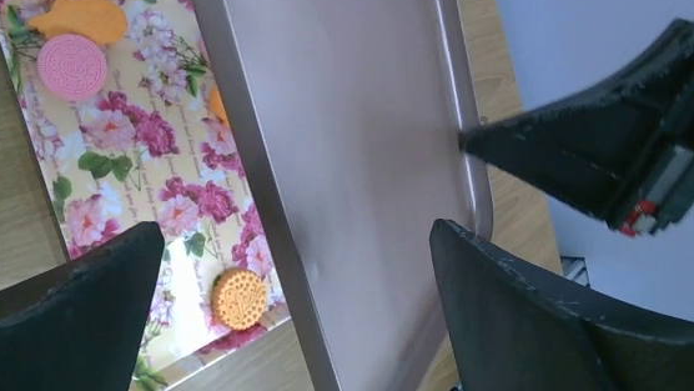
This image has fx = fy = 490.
Suppose a half-photo thumbnail must include the flowered tray near column 130, row 155. Which half, right or left, should it show?
A: left
B: right
=> A
If you stood in front of the camera looking at it, would the flowered tray near column 130, row 155 be on your left?
A: yes
B: no
=> B
